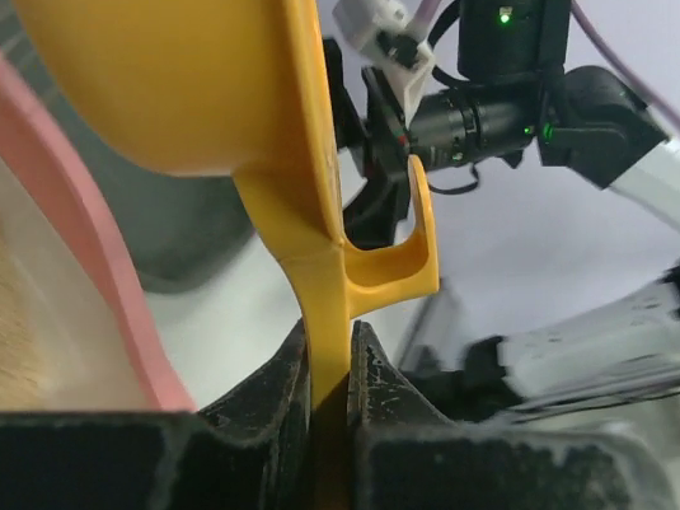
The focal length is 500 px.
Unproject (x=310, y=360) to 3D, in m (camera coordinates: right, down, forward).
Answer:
(-0.006, 0.023, 0.108)

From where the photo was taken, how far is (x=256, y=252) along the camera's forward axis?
0.52 metres

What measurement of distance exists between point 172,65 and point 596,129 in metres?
0.34

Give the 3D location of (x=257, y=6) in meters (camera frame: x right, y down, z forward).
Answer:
(-0.010, -0.030, 0.061)

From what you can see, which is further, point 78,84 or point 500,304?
point 500,304

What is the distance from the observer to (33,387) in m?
0.30

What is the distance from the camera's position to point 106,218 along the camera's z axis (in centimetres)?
24.8

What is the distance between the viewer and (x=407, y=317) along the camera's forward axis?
0.72 m

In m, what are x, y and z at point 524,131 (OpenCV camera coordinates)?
(0.137, -0.091, 0.365)

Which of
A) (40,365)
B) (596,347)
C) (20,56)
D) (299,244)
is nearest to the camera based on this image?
(299,244)

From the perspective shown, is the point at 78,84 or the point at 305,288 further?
the point at 305,288

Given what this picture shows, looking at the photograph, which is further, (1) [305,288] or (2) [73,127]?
(2) [73,127]

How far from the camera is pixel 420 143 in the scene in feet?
1.12

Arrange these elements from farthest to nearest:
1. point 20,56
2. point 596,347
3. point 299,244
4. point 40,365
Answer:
point 596,347, point 20,56, point 40,365, point 299,244

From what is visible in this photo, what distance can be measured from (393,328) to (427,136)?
38.5cm

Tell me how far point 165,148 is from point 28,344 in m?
0.28

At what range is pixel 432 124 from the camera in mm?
342

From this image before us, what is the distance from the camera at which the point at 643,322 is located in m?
0.47

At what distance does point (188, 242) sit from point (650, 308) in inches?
17.67

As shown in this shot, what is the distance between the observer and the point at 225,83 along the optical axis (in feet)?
0.22

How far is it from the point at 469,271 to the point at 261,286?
497 millimetres

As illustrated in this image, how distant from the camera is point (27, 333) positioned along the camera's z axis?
11.71 inches

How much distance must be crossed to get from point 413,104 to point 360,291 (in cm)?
22.6
